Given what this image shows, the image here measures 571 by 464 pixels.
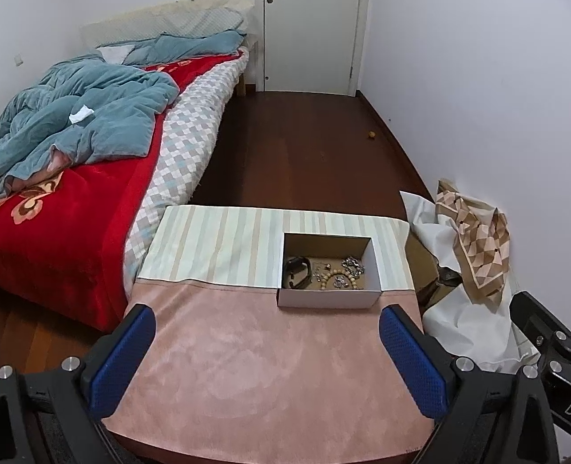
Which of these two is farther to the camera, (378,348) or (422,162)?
(422,162)

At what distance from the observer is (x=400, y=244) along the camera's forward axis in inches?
23.65

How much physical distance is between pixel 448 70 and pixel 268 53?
158.4 cm

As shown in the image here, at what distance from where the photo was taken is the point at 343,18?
1.742 meters

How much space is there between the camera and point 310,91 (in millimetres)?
2300

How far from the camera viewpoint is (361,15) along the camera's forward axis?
5.601 feet

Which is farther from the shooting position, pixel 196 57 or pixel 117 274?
pixel 196 57

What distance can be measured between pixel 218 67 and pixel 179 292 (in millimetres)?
1386

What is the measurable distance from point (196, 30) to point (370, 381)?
2385 mm

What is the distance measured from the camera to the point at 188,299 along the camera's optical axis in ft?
1.561

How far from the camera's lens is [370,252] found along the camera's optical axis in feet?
1.674

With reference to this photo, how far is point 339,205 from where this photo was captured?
4.372 ft

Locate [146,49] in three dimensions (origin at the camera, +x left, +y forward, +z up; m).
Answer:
(1.047, 1.551, 1.420)

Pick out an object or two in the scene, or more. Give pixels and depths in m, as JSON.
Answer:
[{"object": "pink cloth", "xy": [264, 360], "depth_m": 0.418}, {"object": "box", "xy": [328, 298], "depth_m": 0.456}, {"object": "jewelry", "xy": [335, 273], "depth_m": 0.536}]

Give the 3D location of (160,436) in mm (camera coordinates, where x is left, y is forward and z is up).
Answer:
(188, 306, -326)

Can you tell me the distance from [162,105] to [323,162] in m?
0.987

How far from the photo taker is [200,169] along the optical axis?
2.560 ft
